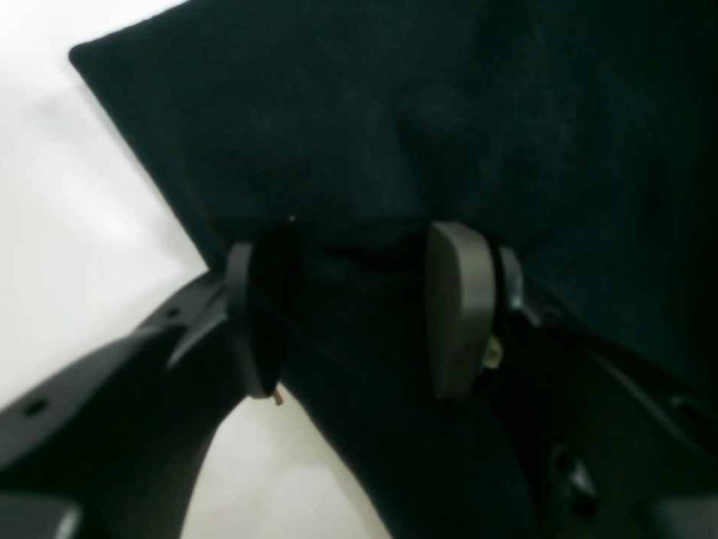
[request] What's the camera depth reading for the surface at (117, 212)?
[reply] approx. 11.2 cm
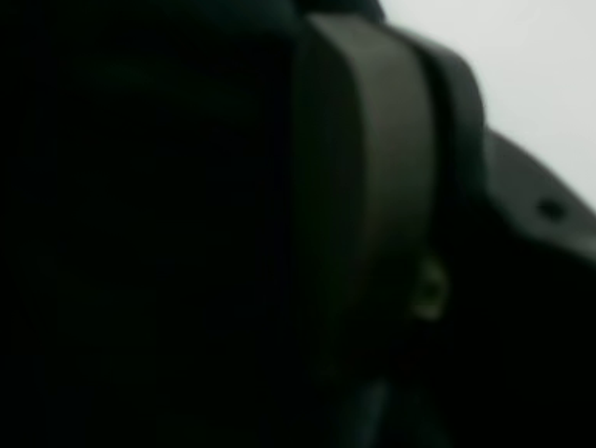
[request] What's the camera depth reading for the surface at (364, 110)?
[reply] approx. 8.5 cm
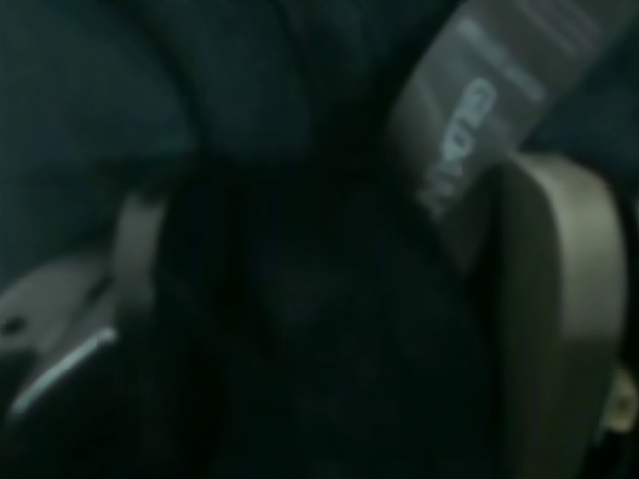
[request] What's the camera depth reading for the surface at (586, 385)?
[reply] approx. 8.2 cm
